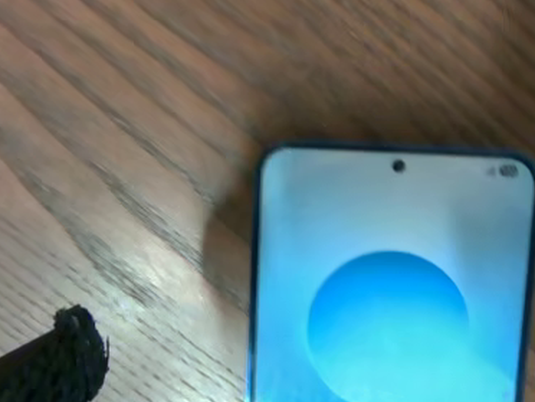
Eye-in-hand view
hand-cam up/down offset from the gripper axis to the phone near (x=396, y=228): Up 0.7 centimeters.
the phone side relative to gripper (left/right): Right.
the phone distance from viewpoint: 12.7 centimeters.
